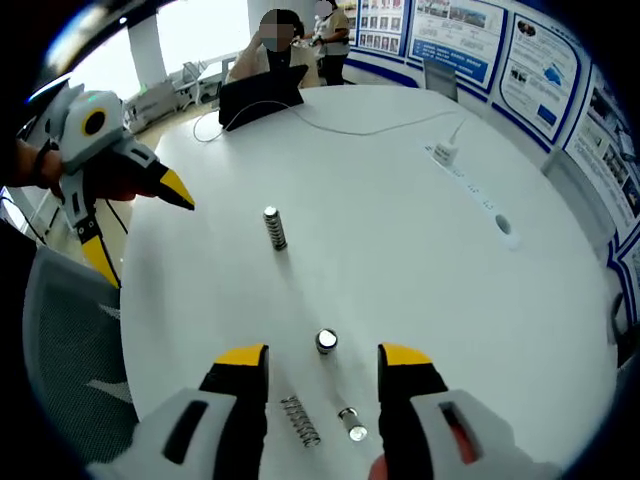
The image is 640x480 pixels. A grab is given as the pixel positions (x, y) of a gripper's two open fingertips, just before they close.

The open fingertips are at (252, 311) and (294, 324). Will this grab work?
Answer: No

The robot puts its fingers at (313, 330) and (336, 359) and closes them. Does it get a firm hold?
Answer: Yes

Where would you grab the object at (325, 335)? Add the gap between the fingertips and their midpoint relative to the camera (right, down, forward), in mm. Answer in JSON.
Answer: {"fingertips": [[302, 339], [349, 347]], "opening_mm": 37, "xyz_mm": [1, 75, 152]}

